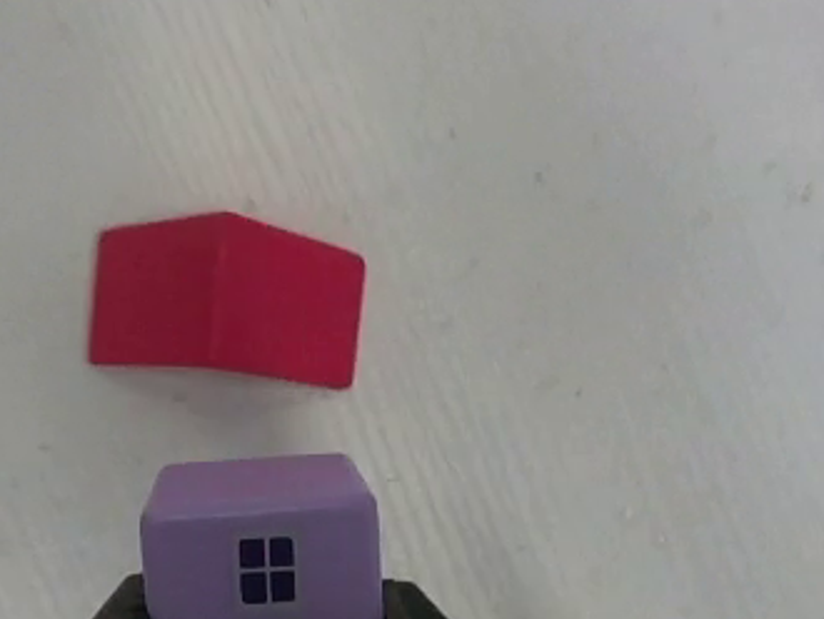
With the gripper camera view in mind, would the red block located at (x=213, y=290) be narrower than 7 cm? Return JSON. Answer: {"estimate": true}
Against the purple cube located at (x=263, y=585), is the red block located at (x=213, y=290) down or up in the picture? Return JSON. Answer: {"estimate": "up"}
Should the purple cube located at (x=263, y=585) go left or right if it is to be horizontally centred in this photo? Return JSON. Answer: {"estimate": "right"}
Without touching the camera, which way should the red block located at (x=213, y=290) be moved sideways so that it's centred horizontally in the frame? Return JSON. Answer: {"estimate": "right"}
